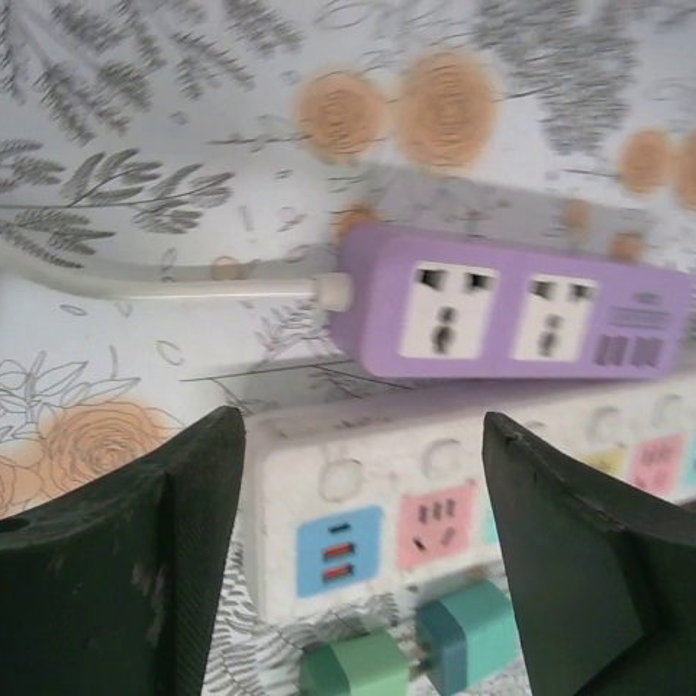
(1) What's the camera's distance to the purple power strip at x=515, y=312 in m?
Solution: roughly 0.210 metres
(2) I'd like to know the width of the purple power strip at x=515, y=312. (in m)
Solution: roughly 0.049 metres
